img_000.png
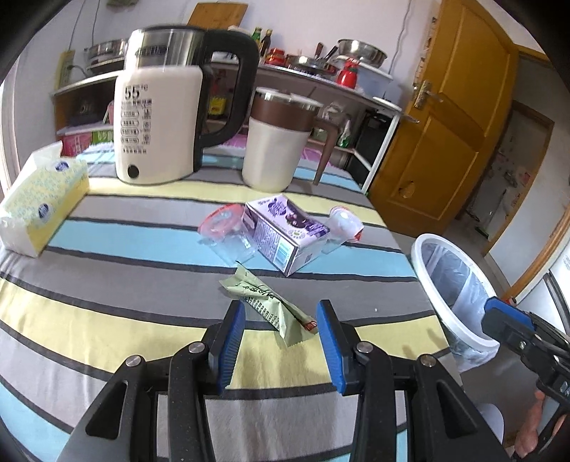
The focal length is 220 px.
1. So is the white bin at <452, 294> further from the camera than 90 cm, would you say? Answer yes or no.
no
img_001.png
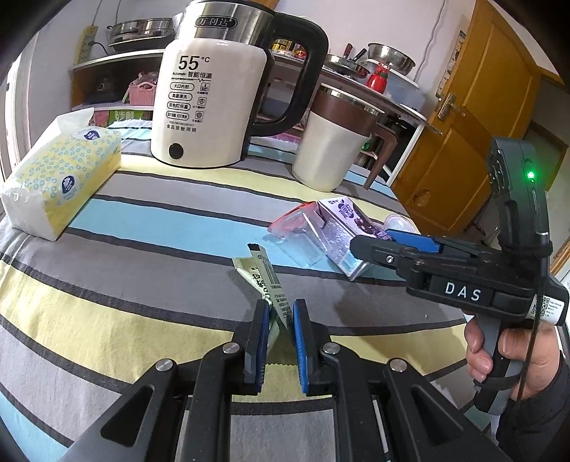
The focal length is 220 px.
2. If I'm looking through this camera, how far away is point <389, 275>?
Somewhere near 21.0 cm.
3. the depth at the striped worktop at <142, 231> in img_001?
15.2 cm or so.
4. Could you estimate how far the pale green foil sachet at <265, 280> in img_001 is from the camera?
12.2 cm from the camera.
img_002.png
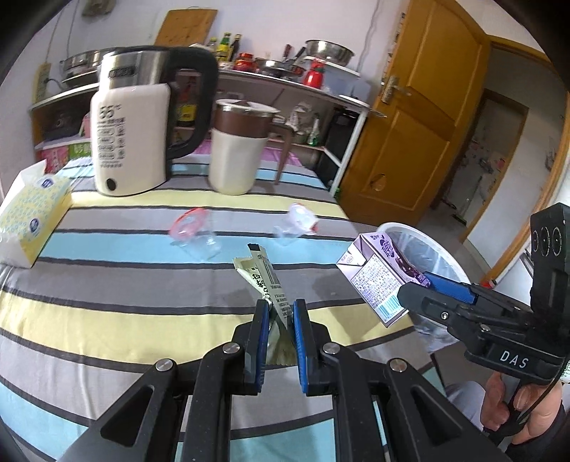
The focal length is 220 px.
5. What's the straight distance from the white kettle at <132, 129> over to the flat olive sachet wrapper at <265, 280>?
It's about 26.4 cm.
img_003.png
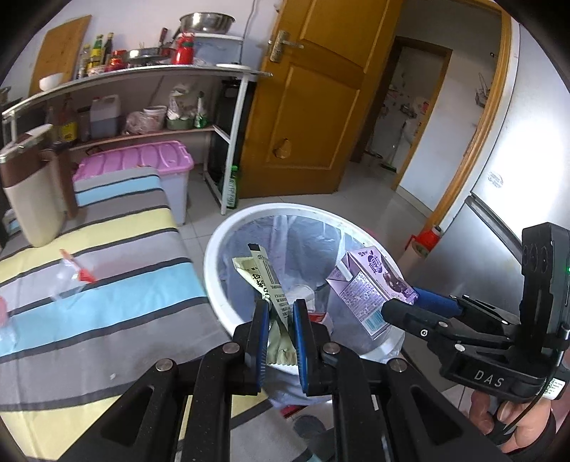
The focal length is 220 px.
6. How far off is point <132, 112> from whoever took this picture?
The camera is 77.1 cm from point <132, 112>.
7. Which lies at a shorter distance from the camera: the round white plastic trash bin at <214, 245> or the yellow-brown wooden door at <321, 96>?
The round white plastic trash bin is nearer.
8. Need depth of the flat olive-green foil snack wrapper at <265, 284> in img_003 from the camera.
Approximately 12.0 cm.
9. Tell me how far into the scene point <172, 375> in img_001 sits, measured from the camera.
It's roughly 6.0 cm from the lens.
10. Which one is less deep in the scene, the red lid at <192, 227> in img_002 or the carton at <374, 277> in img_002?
That would be the carton.
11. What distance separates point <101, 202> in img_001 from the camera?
15.5 cm, roughly.
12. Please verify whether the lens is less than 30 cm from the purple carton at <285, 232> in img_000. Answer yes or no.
yes
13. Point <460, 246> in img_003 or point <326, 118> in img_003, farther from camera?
Looks like point <326, 118> in img_003.
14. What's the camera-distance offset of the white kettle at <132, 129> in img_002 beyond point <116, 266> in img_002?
About 2.7 cm.
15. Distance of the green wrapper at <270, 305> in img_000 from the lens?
About 15.2 cm from the camera.
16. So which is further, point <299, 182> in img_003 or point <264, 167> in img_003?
Point <299, 182> in img_003 is further away.
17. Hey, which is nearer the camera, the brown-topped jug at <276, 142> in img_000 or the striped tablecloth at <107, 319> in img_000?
The striped tablecloth is closer to the camera.
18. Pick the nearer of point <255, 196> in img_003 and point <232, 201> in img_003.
Point <232, 201> in img_003 is closer to the camera.
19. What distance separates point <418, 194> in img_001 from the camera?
Maybe 110.4 cm.
